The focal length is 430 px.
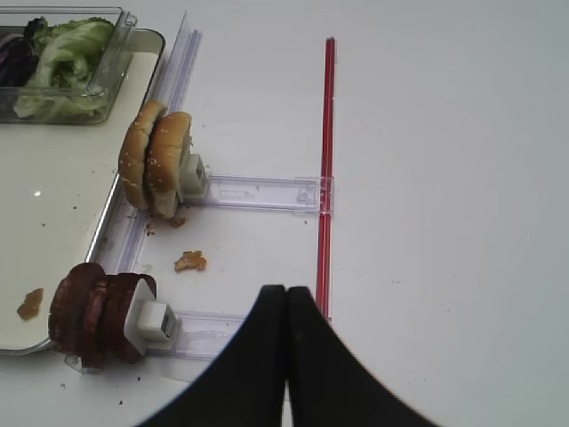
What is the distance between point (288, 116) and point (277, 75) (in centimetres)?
6.3

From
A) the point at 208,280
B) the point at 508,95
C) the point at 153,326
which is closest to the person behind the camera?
the point at 153,326

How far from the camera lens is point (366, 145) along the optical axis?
1.379 ft

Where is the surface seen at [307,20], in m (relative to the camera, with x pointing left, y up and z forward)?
(-0.024, 0.218, 0.530)

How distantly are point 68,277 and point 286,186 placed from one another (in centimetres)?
19.2

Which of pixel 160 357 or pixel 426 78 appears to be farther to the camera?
pixel 426 78

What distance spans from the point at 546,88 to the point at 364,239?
0.284 m

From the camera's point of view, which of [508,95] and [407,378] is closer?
[407,378]

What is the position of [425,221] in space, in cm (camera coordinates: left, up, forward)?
(-11.9, -1.9, 37.3)

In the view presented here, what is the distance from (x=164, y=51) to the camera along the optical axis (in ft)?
1.612

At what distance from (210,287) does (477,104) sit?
329 mm

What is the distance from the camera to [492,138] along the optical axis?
429mm

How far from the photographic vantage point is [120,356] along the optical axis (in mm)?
280

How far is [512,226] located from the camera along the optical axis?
14.64 inches

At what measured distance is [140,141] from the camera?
31.4 cm

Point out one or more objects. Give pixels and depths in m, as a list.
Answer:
- meat patties [95,312]: 0.265 m
- red strip [325,170]: 0.404 m

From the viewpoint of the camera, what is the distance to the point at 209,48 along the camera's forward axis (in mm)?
504

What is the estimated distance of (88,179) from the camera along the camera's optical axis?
1.295 ft
